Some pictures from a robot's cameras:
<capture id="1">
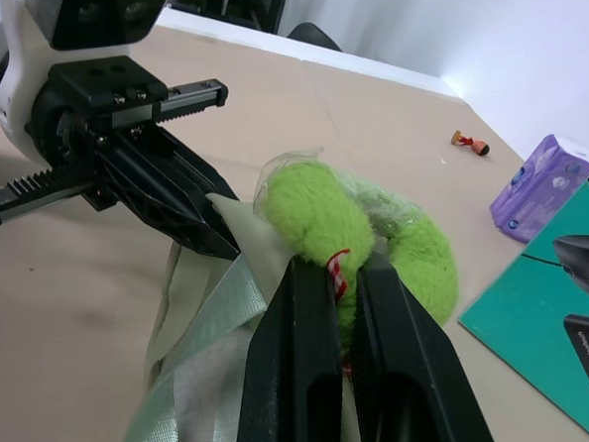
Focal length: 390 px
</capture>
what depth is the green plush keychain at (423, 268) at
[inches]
Approximately 3.9 inches
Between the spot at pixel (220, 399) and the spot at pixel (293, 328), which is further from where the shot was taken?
The spot at pixel (220, 399)
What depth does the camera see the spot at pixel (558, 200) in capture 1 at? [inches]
Approximately 17.0 inches
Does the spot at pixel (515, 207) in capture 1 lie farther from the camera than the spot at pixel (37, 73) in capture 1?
Yes
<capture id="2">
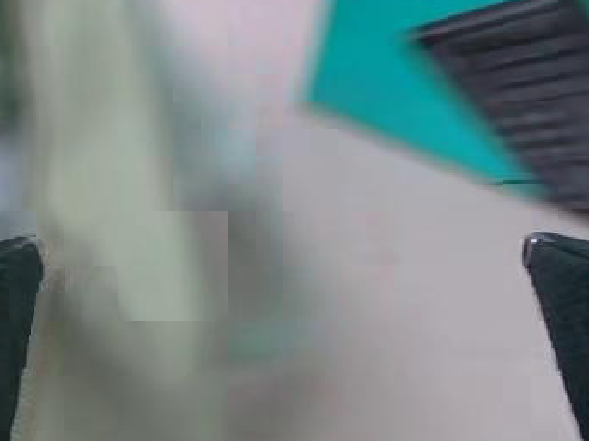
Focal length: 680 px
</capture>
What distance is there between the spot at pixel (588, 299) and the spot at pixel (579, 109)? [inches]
Approximately 11.4 inches
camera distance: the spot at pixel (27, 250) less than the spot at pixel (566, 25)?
Yes
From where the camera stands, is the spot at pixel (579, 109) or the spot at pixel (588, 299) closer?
The spot at pixel (588, 299)
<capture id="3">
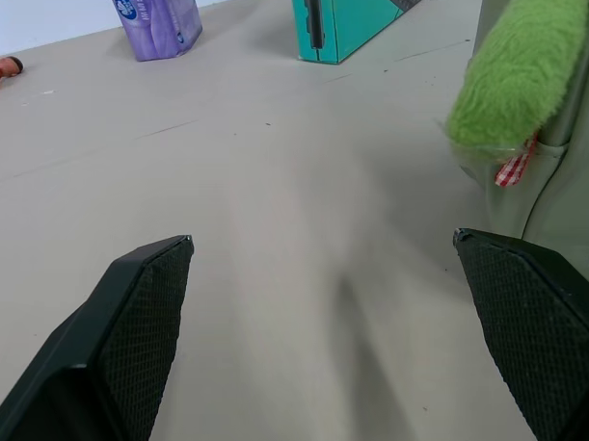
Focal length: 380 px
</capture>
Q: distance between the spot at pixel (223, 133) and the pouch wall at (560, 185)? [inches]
Approximately 9.1 inches
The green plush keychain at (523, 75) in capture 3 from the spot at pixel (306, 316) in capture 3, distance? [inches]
Approximately 4.6 inches
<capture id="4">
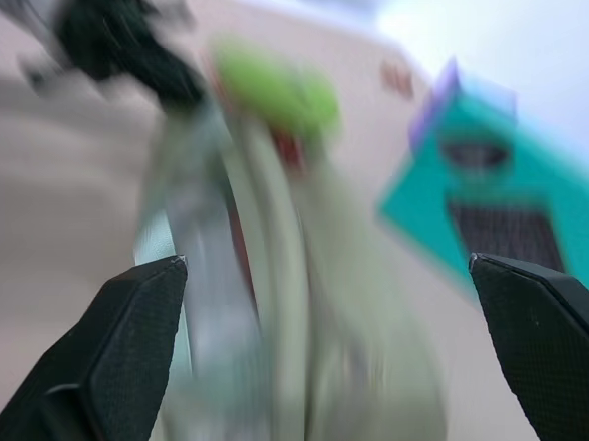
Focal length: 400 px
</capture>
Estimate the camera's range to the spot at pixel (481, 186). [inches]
Approximately 14.3 inches
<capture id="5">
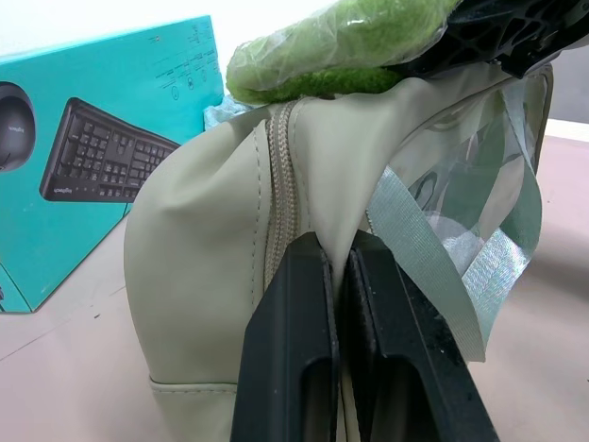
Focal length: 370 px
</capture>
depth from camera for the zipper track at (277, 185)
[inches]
Approximately 3.9 inches
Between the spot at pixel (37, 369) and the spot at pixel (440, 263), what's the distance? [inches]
Approximately 9.5 inches
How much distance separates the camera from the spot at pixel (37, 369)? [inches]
Approximately 8.8 inches
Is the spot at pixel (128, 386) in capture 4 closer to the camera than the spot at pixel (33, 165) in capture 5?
Yes
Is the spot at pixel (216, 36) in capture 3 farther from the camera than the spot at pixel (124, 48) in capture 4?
Yes
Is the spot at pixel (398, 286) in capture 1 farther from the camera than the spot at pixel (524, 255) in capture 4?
No
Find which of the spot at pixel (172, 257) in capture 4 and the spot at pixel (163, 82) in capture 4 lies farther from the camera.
The spot at pixel (163, 82) in capture 4
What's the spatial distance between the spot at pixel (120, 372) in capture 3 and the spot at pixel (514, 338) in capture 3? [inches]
Approximately 2.9 inches
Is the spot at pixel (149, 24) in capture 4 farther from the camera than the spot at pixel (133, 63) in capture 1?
Yes
